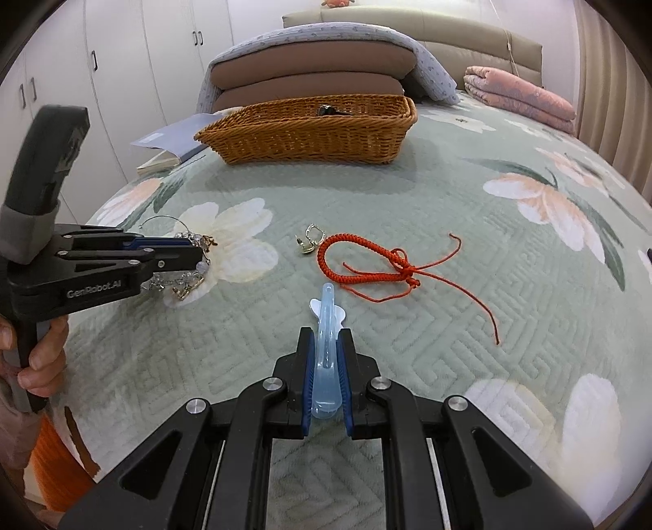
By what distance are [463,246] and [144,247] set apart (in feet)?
0.758

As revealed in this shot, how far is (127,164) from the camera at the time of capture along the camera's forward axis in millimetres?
874

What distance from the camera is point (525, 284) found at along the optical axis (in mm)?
133

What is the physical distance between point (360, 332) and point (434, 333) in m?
0.040

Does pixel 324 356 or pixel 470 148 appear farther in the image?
pixel 470 148

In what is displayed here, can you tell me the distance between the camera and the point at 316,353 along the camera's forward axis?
11.5 cm

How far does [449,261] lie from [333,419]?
12.1 cm

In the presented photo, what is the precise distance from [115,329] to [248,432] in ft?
0.541

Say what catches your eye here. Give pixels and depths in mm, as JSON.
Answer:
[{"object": "pale blue plastic hair clip", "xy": [327, 350], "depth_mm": 116}]

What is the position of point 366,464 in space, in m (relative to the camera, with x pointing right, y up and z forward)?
(0.017, -0.082, 0.082)

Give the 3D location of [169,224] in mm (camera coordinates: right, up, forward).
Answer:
(-164, 50, 225)

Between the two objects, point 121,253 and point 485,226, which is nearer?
point 121,253

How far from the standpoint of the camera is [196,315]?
14.4 cm

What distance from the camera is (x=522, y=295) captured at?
5.02 inches

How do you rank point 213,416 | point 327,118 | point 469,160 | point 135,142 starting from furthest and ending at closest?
point 135,142 > point 469,160 > point 327,118 > point 213,416

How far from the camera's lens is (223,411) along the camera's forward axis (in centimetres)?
6.8

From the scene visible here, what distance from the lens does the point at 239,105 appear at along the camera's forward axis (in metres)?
0.615

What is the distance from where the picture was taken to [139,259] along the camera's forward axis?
0.115 metres
